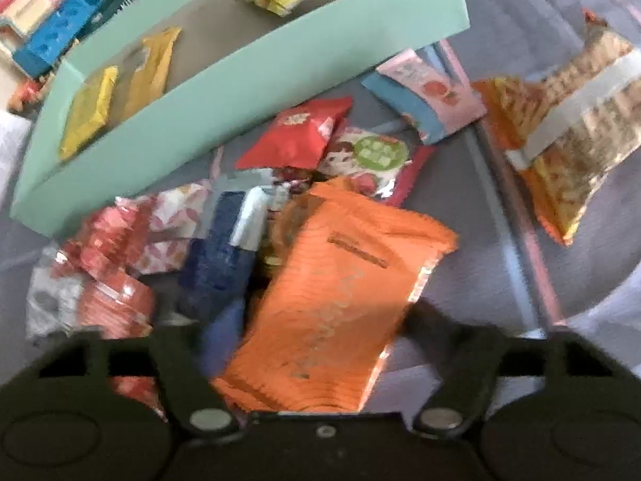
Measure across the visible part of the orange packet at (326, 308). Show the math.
True size ≈ 4.8 cm
Opposite edges: (273, 281), (390, 341)
Size in pixels = √((390 - 273)² + (341 - 281)²) = 131 px
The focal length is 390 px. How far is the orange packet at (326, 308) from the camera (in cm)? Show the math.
Depth = focal length · true size / size in pixels = 390 · 4.8 / 131 = 14.3 cm
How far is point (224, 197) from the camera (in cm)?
21.0
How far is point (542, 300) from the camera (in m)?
0.14
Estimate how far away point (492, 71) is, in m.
0.21
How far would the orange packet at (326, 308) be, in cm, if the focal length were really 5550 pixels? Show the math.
Depth = focal length · true size / size in pixels = 5550 · 4.8 / 131 = 203.4 cm
